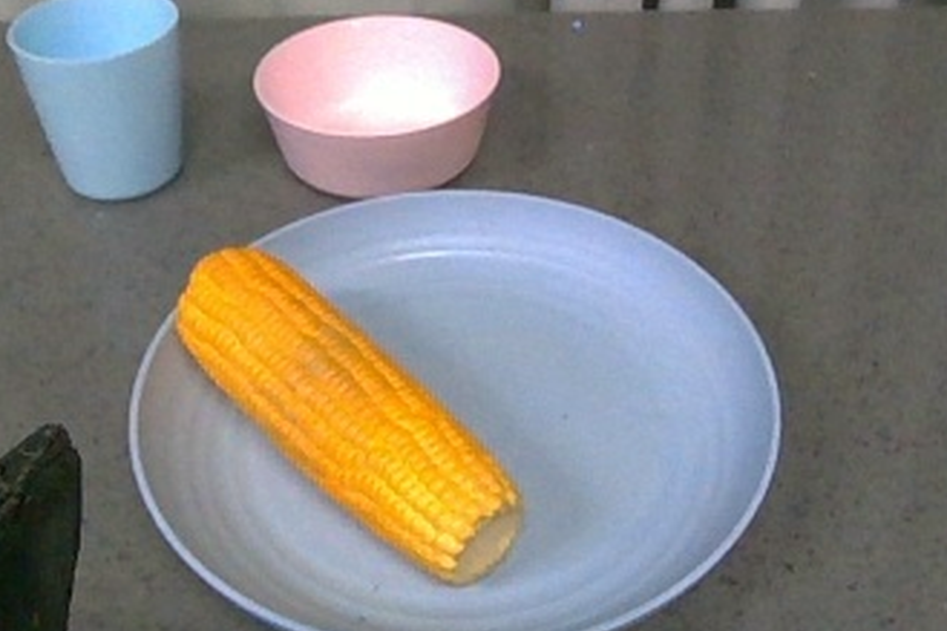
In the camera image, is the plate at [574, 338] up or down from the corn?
Up.
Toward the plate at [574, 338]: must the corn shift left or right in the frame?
Right.
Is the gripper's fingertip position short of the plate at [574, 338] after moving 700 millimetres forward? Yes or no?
No.
